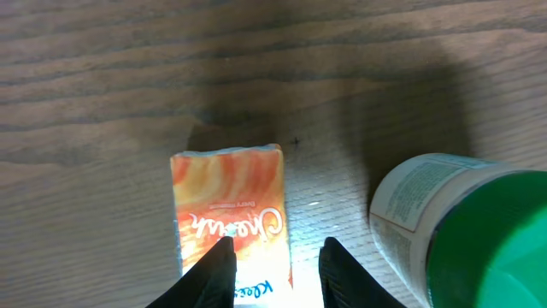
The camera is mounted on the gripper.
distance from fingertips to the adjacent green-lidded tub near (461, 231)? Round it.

roughly 6 centimetres

